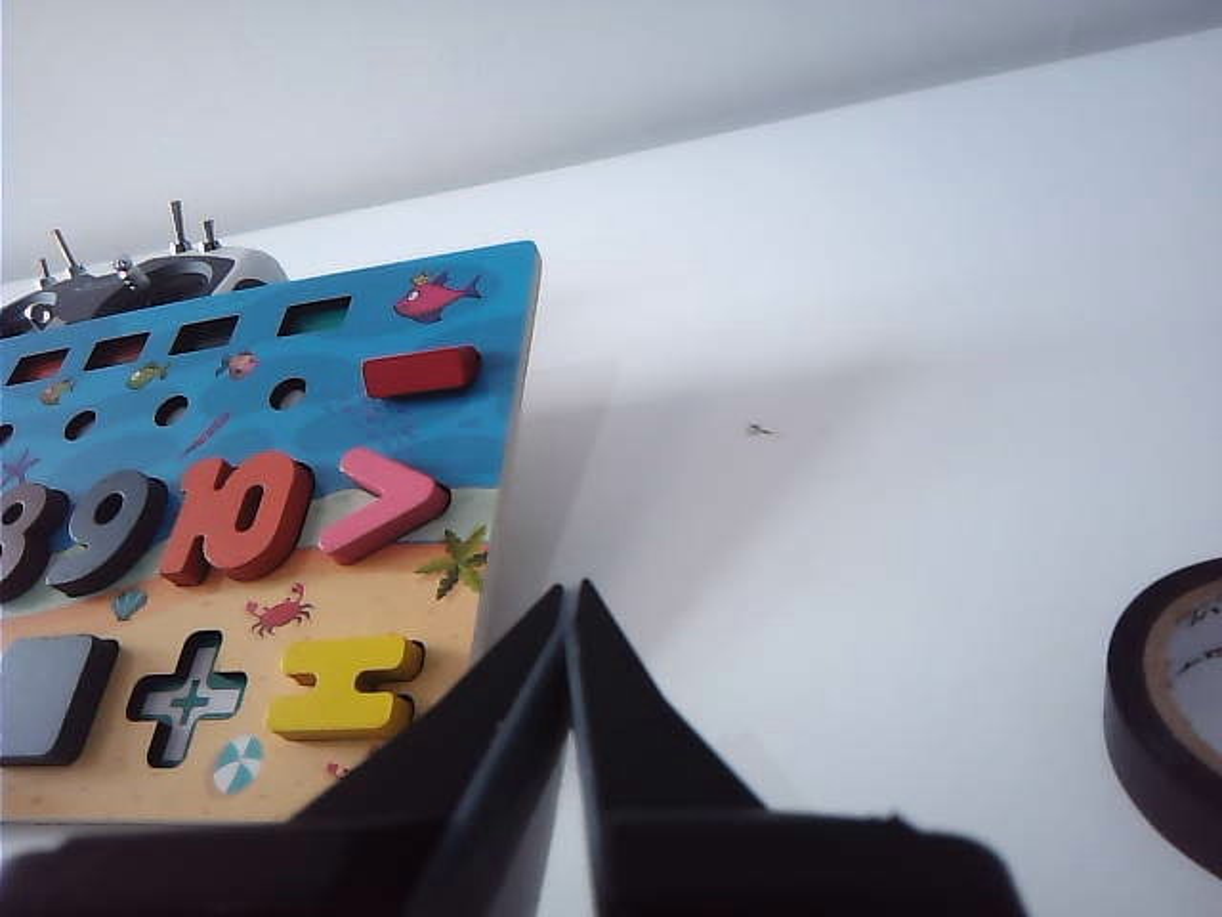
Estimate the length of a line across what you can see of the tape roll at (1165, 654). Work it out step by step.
Actual size ≈ 4.7 cm
Edge pixels: (1162, 579), (1162, 831)
Size in the image = 831 - 579 = 252 px
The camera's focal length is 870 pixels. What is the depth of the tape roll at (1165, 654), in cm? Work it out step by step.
Depth = focal length × actual size / size in the image = 870 × 4.7 / 252 = 16.2 cm
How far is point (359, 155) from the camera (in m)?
0.588
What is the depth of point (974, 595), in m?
0.204
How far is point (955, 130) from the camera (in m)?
0.409
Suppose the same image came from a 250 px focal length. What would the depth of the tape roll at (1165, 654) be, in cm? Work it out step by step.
Depth = focal length × actual size / size in the image = 250 × 4.7 / 252 = 4.7 cm
